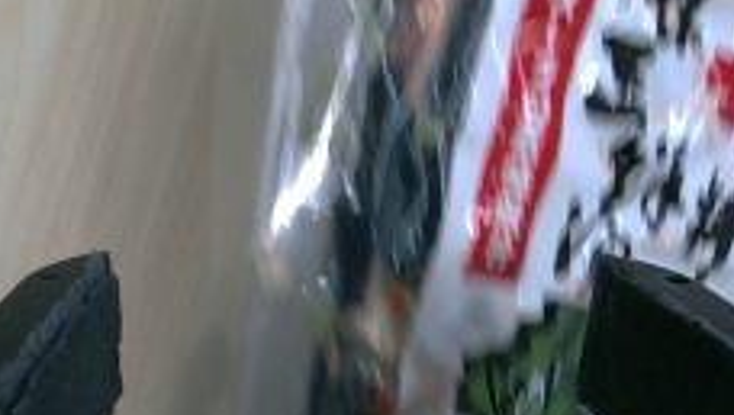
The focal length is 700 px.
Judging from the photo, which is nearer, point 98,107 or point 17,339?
point 17,339

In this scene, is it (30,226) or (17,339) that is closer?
(17,339)

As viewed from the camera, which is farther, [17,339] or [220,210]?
[220,210]

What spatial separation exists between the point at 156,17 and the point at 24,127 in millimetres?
47

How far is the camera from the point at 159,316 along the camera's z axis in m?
0.155

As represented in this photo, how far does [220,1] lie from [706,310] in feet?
0.503

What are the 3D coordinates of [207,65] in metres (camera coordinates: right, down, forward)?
(-0.043, -0.038, 0.185)

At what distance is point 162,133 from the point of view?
17.3 centimetres

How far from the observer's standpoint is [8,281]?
0.146 meters

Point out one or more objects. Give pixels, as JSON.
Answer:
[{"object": "bag", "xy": [571, 110]}]

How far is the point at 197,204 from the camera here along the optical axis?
169 millimetres

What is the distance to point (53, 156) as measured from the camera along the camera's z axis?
161 mm

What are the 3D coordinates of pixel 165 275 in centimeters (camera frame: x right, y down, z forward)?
(-4.7, 1.6, 15.9)

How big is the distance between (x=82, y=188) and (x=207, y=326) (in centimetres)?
4.4

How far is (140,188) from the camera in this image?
0.542 ft

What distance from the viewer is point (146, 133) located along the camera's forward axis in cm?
17.1

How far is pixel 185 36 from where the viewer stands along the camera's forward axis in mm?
186

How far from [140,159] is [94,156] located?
11 millimetres
